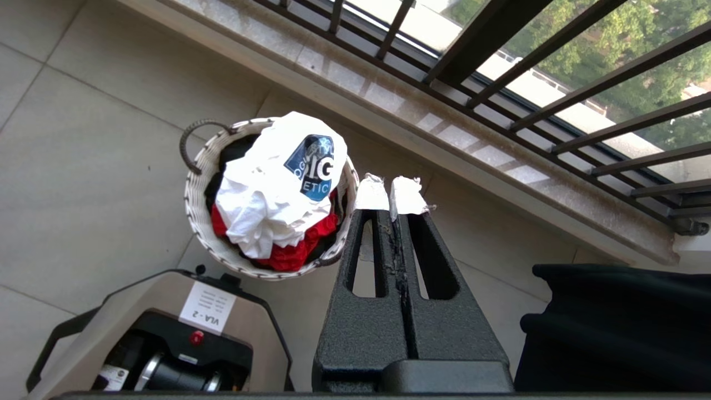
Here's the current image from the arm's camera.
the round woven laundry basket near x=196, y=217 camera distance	0.814 m.
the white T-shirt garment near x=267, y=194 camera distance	0.693 m.
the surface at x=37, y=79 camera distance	1.090 m.
